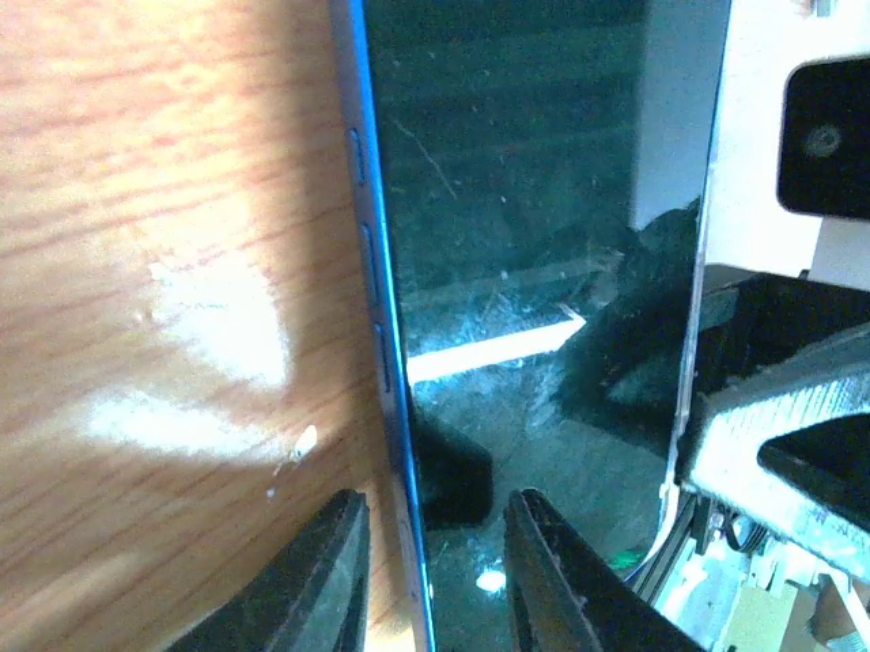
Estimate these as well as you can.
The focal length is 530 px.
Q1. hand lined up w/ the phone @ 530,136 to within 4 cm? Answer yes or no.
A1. No.

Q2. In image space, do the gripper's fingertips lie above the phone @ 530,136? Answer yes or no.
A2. No.

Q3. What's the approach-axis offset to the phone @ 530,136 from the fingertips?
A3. Approx. 1.5 cm.

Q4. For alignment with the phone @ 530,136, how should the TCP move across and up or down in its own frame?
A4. Right: 1.4 cm, up: 6.4 cm.

